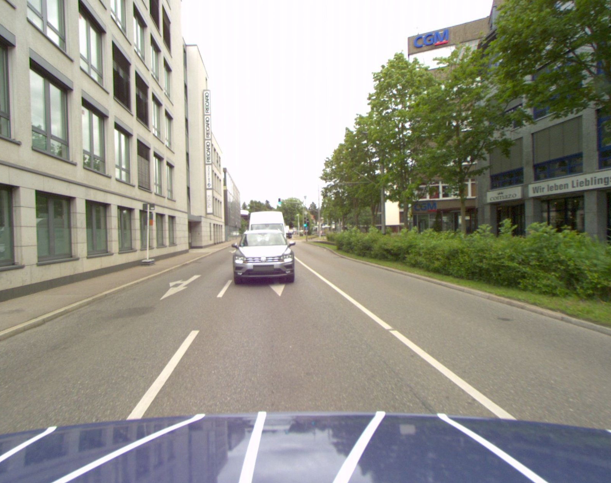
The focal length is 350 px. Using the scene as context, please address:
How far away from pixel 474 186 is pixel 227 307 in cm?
3453

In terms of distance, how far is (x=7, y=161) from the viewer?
7.56 metres

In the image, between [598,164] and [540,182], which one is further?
[540,182]

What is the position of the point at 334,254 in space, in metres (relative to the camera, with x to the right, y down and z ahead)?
(1.88, 0.91, 26.39)

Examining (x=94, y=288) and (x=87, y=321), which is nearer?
(x=87, y=321)

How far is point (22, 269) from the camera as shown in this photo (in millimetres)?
7996

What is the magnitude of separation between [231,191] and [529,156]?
52.8 m

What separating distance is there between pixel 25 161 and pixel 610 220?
2578cm

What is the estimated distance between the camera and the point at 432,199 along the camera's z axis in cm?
3759

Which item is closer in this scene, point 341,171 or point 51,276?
point 51,276

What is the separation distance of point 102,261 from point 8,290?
16.1 feet

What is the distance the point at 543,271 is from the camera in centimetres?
780

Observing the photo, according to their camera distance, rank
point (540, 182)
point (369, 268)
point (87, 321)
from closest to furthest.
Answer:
point (87, 321) → point (369, 268) → point (540, 182)

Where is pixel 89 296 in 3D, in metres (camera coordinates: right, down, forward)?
(-5.87, 1.47, 8.77)

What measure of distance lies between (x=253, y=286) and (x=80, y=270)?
580cm

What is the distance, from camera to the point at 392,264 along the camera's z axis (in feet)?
51.7

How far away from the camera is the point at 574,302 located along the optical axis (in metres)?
7.31

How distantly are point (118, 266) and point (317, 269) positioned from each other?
27.9 feet

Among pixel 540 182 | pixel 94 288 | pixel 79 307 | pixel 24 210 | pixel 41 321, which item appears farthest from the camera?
pixel 540 182

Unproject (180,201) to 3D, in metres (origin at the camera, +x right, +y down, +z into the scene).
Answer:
(-9.41, -2.94, 24.88)

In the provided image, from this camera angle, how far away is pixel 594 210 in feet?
59.5

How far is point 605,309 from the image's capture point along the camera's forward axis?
668 centimetres

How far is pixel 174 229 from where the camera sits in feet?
78.3
